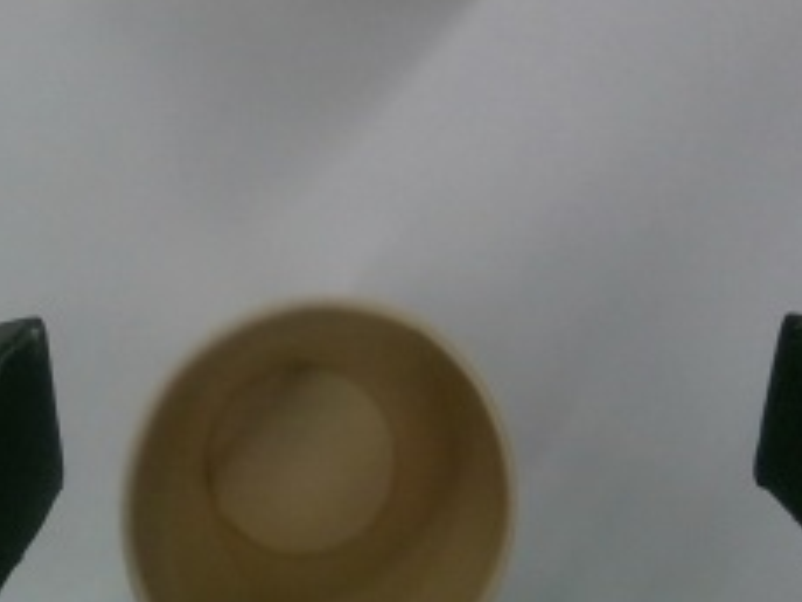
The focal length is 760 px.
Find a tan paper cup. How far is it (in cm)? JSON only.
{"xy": [320, 491], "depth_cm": 21.8}
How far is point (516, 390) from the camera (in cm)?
22.8
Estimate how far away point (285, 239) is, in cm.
22.7
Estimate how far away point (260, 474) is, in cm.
21.8
